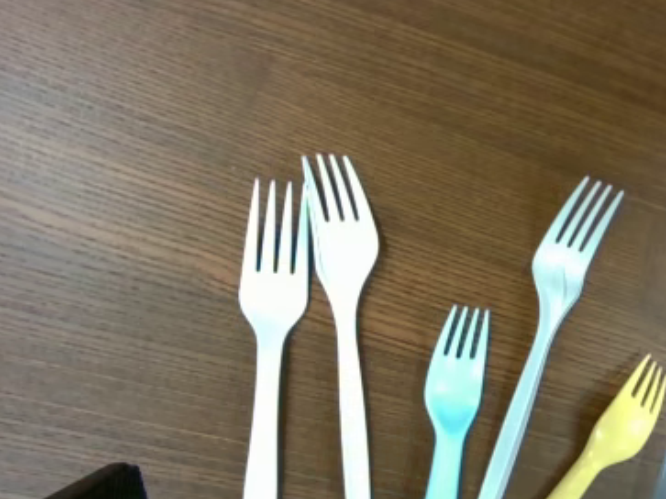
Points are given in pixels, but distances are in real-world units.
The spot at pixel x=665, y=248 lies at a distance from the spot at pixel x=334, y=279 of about 0.160 metres.
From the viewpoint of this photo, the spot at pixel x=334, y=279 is 0.249 metres away.
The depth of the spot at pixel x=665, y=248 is 0.267 metres.
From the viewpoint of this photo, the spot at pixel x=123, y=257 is 0.250 metres away.
